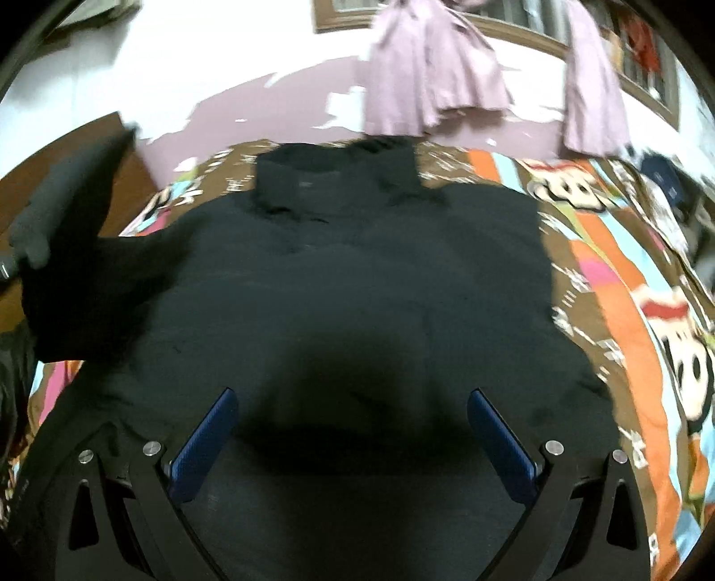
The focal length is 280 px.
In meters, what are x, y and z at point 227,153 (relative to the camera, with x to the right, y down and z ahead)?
(-0.369, -0.459, 0.649)

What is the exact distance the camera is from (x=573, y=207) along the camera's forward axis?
1.608 feet

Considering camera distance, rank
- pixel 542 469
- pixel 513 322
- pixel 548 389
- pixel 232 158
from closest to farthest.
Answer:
pixel 542 469 < pixel 548 389 < pixel 513 322 < pixel 232 158

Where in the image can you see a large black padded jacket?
(358, 268)

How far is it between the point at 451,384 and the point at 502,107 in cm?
92.1

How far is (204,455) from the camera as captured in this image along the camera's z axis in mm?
79

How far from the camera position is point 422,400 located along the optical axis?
168 mm

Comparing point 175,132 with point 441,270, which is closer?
point 441,270

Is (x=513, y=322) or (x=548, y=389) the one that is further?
(x=513, y=322)

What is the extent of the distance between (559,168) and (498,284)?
789 mm

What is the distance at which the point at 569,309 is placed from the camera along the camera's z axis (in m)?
0.21

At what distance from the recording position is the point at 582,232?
1.385 ft

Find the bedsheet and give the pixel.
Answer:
[626, 291]

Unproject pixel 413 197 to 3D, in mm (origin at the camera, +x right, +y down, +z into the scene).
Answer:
(75, -139, 316)

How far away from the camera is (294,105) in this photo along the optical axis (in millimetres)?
746

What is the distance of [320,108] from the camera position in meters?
0.75

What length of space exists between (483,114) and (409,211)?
780mm

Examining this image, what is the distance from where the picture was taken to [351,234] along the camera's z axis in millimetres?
322

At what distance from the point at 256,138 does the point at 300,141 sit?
17.2cm
